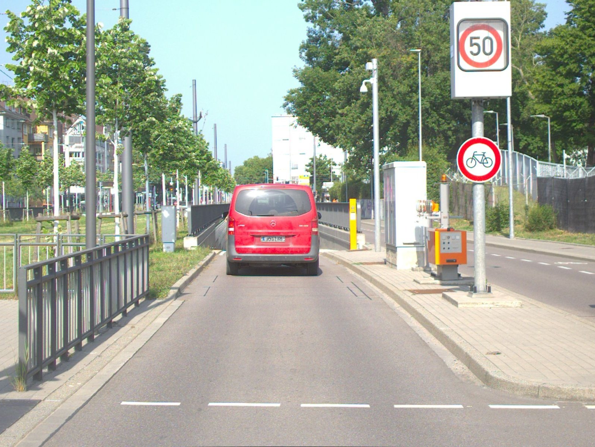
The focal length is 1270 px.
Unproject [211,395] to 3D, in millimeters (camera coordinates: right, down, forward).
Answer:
(-669, 1321, 9847)

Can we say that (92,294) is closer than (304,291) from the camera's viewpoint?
Yes

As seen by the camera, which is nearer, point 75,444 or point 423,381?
point 75,444

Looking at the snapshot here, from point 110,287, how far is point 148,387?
12.1ft

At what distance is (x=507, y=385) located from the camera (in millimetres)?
10076

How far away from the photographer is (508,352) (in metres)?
11.8

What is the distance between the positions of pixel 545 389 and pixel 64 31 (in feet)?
45.2

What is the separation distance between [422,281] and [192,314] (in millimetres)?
6247

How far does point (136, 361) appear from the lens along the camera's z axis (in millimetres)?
11919

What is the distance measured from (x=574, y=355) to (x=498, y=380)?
1.51 meters

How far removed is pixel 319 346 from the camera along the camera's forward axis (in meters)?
13.1

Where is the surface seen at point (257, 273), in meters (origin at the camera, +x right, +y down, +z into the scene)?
(-0.81, 1.01, 26.04)

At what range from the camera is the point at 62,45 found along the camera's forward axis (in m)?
21.5

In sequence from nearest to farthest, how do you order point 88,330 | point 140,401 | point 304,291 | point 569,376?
point 140,401 → point 569,376 → point 88,330 → point 304,291

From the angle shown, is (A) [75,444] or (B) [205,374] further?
(B) [205,374]

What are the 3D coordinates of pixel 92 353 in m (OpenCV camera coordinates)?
(-1.96, 1.23, 12.18)

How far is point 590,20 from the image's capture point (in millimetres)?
79959

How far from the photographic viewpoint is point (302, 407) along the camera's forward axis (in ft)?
30.8

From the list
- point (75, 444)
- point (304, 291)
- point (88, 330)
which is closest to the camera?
point (75, 444)

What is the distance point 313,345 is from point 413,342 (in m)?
1.08

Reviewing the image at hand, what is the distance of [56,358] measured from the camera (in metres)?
10.6

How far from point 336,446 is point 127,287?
755 cm

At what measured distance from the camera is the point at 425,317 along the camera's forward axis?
644 inches
